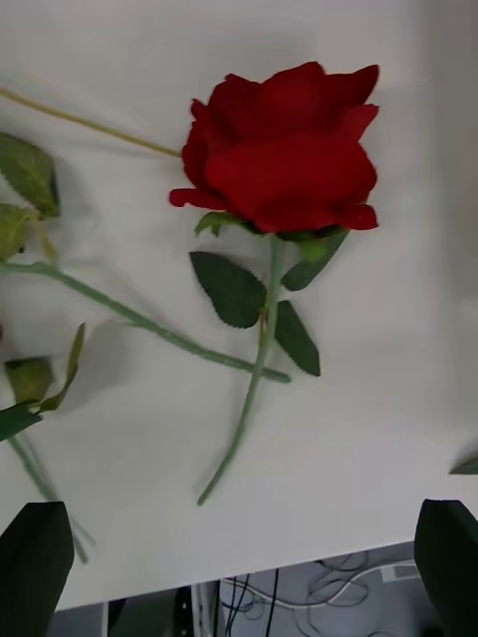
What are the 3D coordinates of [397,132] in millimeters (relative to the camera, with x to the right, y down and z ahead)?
(81, -93, 193)

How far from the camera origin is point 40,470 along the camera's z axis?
0.316 metres

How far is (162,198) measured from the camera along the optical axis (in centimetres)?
21.1

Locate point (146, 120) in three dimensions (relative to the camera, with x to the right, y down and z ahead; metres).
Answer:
(-0.043, -0.099, 0.193)

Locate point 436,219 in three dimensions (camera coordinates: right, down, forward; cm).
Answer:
(11.1, -5.5, 21.2)

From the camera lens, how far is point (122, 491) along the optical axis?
0.325 meters

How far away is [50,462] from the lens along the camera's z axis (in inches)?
12.24

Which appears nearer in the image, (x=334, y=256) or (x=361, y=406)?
(x=334, y=256)

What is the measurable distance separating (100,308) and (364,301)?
0.163 metres

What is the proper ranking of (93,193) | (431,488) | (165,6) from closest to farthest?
(165,6) < (93,193) < (431,488)

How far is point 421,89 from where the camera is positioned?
18.3 centimetres

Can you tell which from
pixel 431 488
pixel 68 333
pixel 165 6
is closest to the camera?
pixel 165 6

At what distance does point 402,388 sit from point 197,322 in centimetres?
14.7

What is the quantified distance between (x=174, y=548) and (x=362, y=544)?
173mm

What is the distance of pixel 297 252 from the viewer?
223mm

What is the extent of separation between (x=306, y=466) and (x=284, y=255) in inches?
6.86

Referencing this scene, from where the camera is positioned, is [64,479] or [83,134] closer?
[83,134]

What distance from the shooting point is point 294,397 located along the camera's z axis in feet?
0.896

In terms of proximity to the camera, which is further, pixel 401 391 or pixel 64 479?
pixel 64 479

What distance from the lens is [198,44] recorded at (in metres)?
0.178

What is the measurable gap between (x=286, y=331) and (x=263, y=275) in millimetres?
39

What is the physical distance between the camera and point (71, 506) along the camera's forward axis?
33.6 centimetres

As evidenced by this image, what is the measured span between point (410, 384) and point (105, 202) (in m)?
0.225
